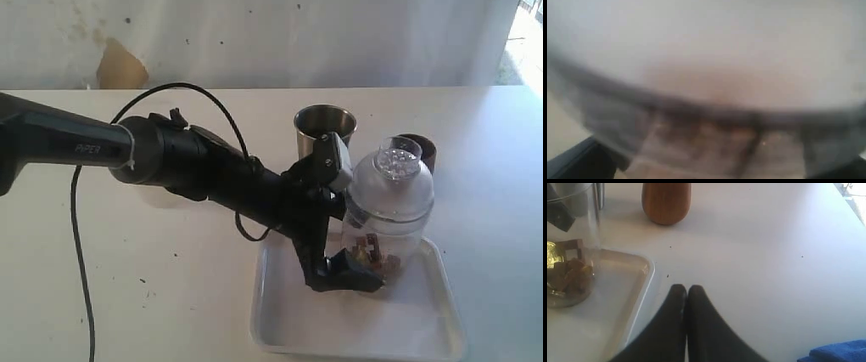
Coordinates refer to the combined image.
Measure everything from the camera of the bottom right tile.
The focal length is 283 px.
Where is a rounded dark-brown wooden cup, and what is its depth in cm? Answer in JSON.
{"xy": [666, 193], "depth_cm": 39.5}
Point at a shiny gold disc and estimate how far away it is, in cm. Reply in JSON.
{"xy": [548, 253], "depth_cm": 26.3}
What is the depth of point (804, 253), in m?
0.41
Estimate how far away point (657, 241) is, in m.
0.41
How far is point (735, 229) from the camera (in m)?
0.45
